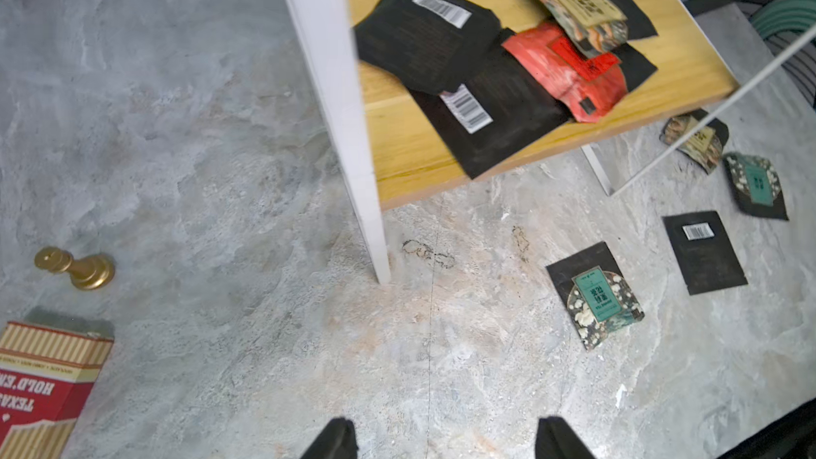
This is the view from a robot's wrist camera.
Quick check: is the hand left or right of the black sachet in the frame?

left

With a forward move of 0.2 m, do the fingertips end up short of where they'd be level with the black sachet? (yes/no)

no

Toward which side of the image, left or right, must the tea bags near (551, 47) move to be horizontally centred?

left

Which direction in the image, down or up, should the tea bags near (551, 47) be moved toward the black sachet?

down

